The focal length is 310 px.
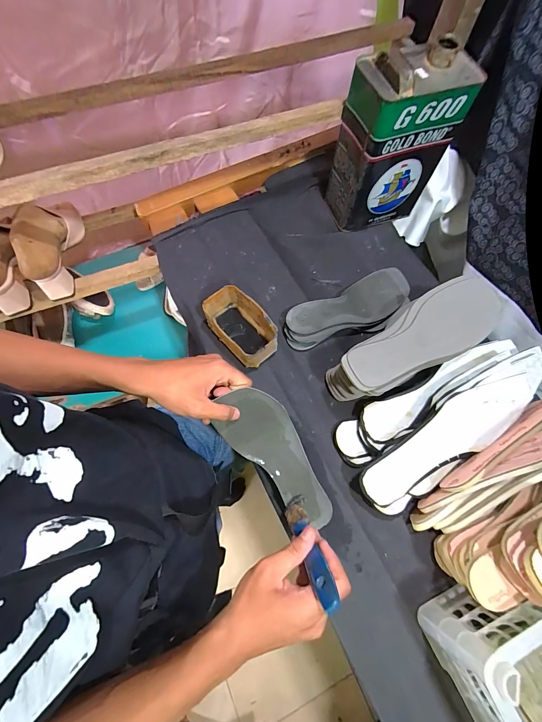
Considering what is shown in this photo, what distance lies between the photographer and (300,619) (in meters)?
0.28

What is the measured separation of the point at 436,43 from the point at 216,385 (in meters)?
0.56

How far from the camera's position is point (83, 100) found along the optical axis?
20.08 inches

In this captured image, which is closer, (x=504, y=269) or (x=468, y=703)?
(x=468, y=703)

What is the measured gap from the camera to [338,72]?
0.83 meters

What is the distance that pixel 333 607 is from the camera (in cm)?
26.7

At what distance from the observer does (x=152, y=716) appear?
269 millimetres

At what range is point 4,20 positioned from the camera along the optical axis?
1.876ft

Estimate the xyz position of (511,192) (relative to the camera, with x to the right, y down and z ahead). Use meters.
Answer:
(0.441, -0.309, 0.570)

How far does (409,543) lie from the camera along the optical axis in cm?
43.9

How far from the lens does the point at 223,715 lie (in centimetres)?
99.3

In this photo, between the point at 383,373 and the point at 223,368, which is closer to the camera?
the point at 223,368

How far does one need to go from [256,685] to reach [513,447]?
1.20 m

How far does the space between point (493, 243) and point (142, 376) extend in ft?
2.22

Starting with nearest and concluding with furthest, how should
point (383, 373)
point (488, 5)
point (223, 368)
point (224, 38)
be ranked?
point (223, 368) → point (383, 373) → point (488, 5) → point (224, 38)

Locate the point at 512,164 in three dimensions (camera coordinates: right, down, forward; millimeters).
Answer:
(430, -351, 554)

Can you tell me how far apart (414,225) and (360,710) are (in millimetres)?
1468

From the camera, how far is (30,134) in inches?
28.59

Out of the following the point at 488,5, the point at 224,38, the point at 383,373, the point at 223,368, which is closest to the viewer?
the point at 223,368

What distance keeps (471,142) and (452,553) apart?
2.439ft

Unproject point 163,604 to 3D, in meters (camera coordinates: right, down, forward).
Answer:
(-0.126, 0.286, 0.364)

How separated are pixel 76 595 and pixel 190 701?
152mm
